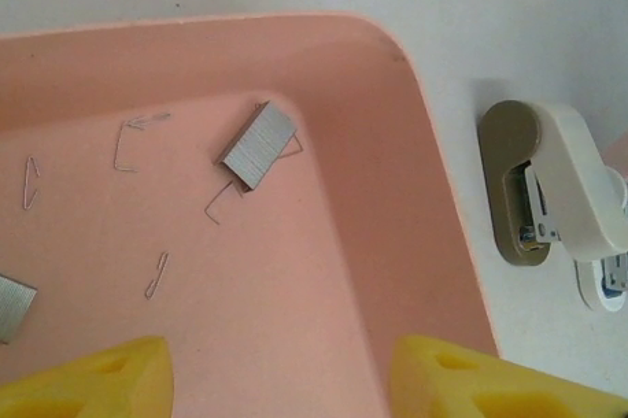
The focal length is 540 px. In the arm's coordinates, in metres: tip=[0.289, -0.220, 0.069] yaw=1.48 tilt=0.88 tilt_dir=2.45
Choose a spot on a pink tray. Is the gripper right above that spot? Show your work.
Pink tray: pixel (281, 306)
Going straight down, the gripper lands at: (164, 342)
Gap right in the picture ≈ 0.035 m
Gap up in the picture ≈ 0.008 m
Picture right, in the arm's axes = (cos(yaw), sin(yaw)) = (cos(1.48), sin(1.48)) = (0.091, 0.996)
Picture up, in the arm's axes = (-sin(yaw), cos(yaw)) = (-0.996, 0.091)
Move = gap right · picture right + gap up · picture up = 0.035 · (0.091, 0.996) + 0.008 · (-0.996, 0.091) = (-0.005, 0.036) m
New position = tip + move = (0.289, -0.220) + (-0.005, 0.036) = (0.284, -0.184) m
Length of the move = √((-0.005)² + 0.036²) = 0.036 m
Lined up (within 0.02 m)? 0.036 ≥ 0.02, so no
